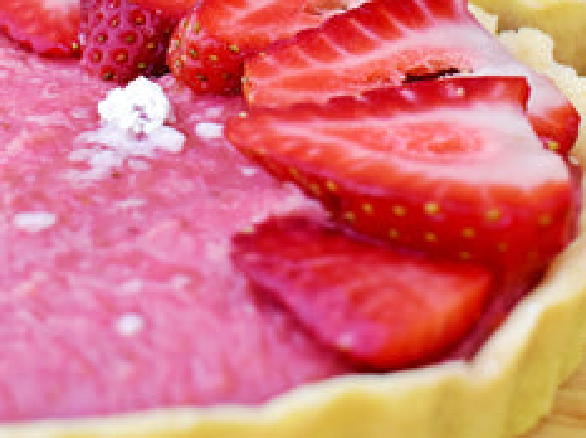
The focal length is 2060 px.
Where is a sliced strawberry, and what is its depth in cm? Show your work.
Position in the image: (426, 167)
Opposite edges: (230, 122), (574, 202)
Apparent span = sqrt((574 - 230)^2 + (202 - 122)^2) = 353 px
Real span ≈ 4.1 cm
Depth = focal length * real span / apparent span = 2060 * 4.1 / 353 = 23.9 cm
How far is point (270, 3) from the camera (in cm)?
27.5
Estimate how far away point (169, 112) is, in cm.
27.1
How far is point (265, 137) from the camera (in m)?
0.25
